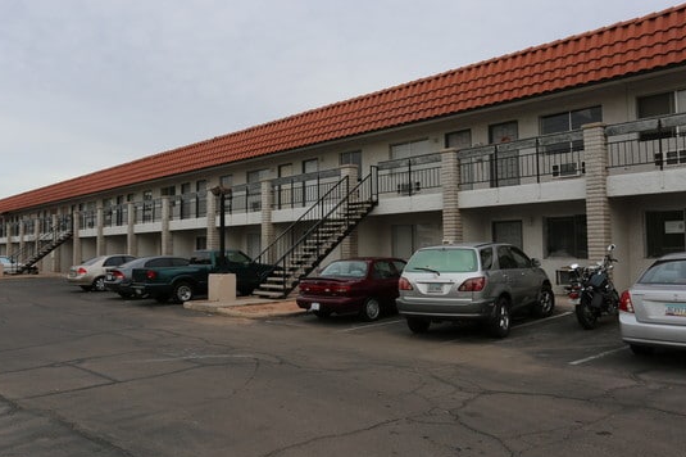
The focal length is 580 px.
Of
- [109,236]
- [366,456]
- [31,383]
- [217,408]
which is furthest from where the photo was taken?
[109,236]

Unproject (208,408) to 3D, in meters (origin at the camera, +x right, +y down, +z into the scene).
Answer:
(-1.41, 1.88, 6.10)

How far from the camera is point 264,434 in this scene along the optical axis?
525cm

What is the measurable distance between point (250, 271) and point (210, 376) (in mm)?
12139

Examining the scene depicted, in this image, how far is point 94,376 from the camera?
7.74 meters

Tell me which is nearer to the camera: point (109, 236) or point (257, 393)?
point (257, 393)

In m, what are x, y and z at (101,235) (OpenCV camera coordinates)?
(-15.46, 0.45, 36.85)

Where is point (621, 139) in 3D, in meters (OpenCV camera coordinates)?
(7.03, -2.26, 14.94)

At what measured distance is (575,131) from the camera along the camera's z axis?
14450mm

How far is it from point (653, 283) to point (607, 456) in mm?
4311

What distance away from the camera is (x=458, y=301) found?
404 inches

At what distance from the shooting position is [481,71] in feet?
57.9

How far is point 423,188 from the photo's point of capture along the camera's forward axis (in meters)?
19.1

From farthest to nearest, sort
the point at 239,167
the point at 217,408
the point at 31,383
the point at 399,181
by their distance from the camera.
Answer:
1. the point at 239,167
2. the point at 399,181
3. the point at 31,383
4. the point at 217,408

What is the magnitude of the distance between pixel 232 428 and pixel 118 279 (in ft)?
53.2

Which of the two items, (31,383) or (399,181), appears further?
(399,181)

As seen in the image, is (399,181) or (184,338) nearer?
(184,338)

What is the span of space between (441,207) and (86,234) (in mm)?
29554

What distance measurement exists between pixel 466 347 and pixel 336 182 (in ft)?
37.9

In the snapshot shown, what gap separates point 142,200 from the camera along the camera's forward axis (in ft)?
113

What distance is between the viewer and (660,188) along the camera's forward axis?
12.9 m

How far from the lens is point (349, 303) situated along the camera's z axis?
12.9 meters

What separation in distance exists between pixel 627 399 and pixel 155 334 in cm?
860
